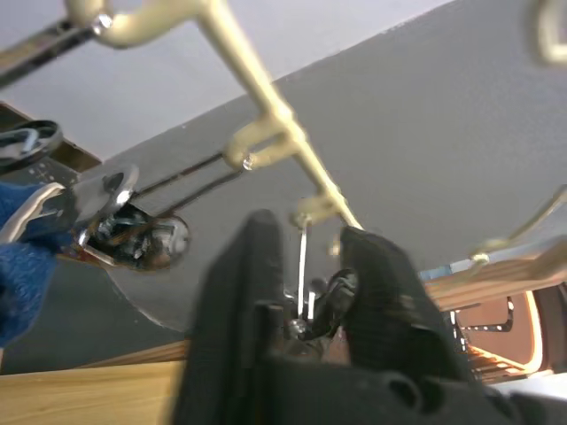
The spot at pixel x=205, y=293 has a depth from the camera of 7.0 cm.
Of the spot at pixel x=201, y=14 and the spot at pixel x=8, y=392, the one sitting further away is the spot at pixel x=8, y=392.
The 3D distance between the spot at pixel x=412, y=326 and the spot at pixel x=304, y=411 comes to 3.2 cm.
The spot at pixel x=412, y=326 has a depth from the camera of 6.7 cm.
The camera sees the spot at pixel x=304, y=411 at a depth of 4.4 cm.
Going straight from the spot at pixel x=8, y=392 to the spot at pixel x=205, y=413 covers 29.9 cm.
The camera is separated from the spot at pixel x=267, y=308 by 6.6 cm.
